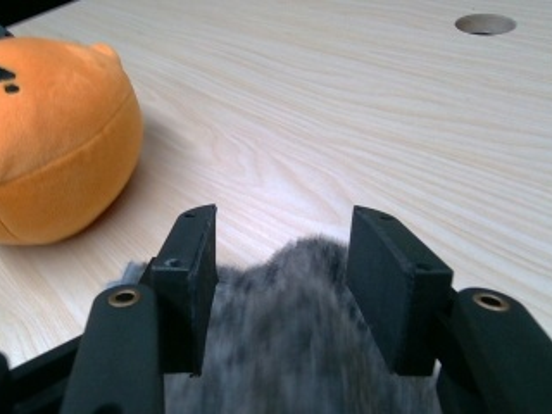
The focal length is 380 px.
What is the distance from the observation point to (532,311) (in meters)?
0.166

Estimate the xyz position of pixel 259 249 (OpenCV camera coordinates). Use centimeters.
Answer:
(-0.9, 2.2, 19.9)

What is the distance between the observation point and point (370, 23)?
387 millimetres

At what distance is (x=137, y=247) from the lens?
20.6 cm

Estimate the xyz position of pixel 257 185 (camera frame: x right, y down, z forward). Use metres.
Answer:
(-0.012, -0.013, 0.234)

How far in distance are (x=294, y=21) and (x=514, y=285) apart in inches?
13.63

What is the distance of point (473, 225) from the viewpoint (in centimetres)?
19.9

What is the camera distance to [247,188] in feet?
0.761

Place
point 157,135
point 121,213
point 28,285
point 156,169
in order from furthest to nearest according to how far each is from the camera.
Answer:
point 157,135
point 156,169
point 121,213
point 28,285

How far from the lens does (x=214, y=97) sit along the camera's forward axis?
1.028ft

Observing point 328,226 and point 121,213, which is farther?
point 121,213

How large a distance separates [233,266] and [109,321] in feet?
0.439

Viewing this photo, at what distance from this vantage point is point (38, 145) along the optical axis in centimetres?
16.4

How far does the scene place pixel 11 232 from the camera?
175 mm

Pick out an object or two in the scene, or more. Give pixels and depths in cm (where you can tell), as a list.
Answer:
- plush (18,137): 15.8 cm
- cloth (295,344)

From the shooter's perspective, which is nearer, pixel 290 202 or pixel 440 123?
pixel 290 202

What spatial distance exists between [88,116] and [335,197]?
0.140 meters

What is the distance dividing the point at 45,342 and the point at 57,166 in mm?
84
